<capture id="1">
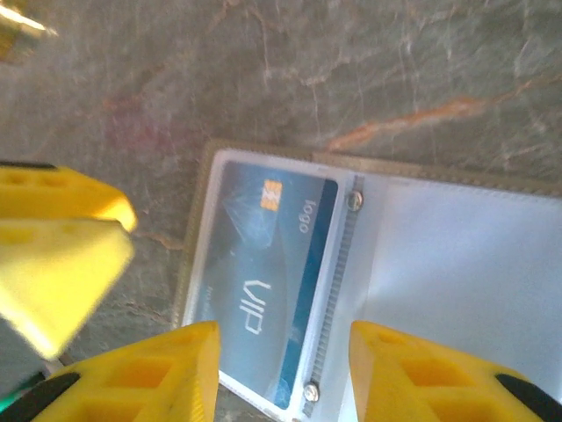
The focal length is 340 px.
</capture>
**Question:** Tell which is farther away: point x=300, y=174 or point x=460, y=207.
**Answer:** Point x=300, y=174, by depth.

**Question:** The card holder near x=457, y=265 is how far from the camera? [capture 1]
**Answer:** Estimated at 102 mm.

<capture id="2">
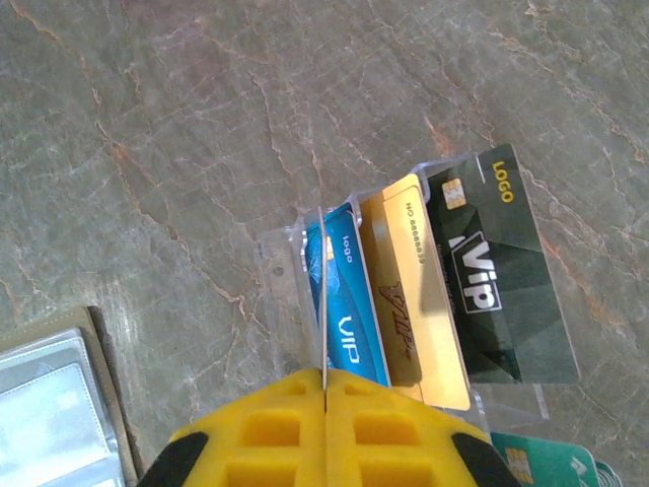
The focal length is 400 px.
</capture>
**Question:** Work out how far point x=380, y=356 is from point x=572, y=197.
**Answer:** It comes to 182 mm.

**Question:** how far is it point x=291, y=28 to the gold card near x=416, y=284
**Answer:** I'd say 208 mm.

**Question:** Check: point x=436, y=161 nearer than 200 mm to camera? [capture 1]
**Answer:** Yep

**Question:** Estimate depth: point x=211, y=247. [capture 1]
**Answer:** 168 mm or so.

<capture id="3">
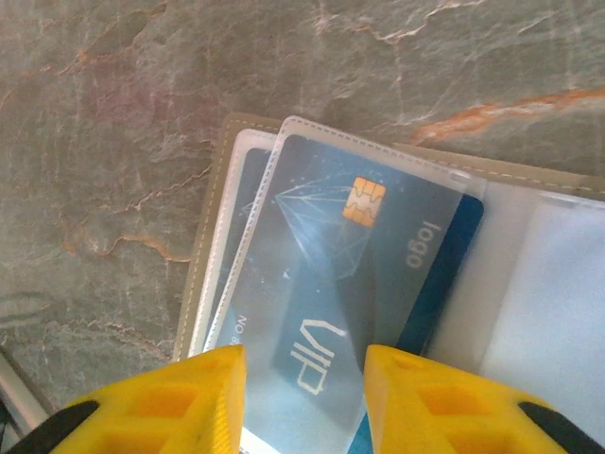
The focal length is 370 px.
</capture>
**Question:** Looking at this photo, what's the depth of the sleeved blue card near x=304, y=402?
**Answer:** I'd say 103 mm.

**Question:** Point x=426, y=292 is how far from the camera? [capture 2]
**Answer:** The camera is 154 mm from point x=426, y=292.

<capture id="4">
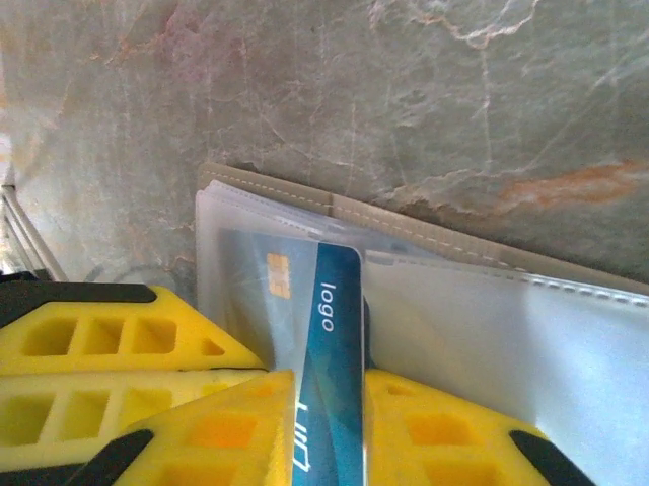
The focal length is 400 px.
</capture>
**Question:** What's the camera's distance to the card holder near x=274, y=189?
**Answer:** Looks like 119 mm.

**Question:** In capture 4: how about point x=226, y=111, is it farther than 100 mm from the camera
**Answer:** Yep

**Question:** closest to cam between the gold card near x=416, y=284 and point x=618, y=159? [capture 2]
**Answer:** The gold card near x=416, y=284, by the look of it.

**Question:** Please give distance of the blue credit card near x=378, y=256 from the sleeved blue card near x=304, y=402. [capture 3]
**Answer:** 47 mm or so.

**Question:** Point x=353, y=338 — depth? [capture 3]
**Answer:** About 96 mm.

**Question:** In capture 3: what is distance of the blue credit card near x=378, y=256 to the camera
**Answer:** About 93 mm from the camera.

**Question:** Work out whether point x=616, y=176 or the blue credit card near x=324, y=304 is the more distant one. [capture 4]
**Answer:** The blue credit card near x=324, y=304 sits farther back.

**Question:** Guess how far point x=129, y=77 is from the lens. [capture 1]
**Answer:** Somewhere near 228 mm.

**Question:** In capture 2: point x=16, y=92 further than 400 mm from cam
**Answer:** Nope

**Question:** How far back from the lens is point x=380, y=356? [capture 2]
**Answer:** The depth is 160 mm.

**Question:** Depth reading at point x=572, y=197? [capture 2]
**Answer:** It's about 254 mm away.

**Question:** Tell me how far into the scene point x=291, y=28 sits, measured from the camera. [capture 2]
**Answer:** The camera is 272 mm from point x=291, y=28.

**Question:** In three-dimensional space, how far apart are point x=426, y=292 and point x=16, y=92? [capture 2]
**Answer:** Estimated: 289 mm.

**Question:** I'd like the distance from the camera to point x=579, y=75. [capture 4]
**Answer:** The depth is 62 mm.

